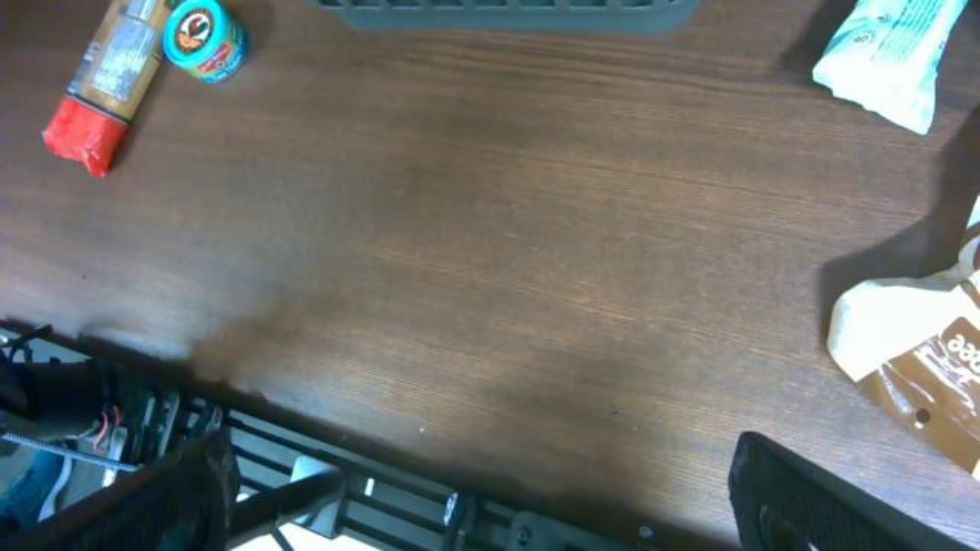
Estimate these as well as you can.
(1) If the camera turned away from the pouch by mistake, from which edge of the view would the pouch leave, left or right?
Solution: right
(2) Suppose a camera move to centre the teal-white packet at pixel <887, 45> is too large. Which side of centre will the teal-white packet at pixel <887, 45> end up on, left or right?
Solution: left
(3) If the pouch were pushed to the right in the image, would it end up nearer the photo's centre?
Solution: no
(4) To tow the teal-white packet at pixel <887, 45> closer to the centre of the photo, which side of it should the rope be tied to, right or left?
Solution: left
